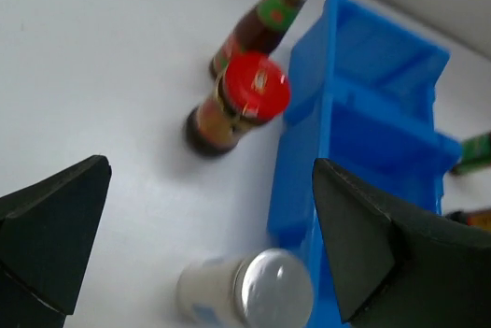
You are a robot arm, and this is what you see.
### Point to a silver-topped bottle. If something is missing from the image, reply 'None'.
(247, 293)

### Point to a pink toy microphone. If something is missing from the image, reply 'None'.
None

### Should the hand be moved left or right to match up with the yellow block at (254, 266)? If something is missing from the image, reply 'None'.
None

